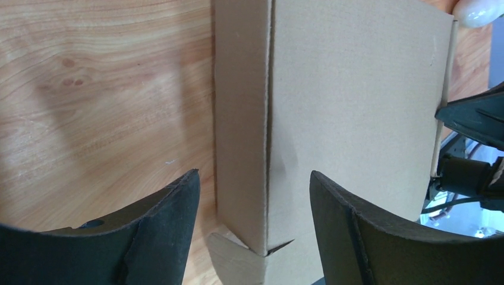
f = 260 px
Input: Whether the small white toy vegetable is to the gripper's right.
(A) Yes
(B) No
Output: (A)
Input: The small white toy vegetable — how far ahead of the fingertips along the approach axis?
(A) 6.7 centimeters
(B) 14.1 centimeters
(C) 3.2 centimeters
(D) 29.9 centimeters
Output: (D)
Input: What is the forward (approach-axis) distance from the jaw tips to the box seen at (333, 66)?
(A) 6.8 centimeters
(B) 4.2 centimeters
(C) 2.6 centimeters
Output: (A)
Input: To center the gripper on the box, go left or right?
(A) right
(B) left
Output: (A)
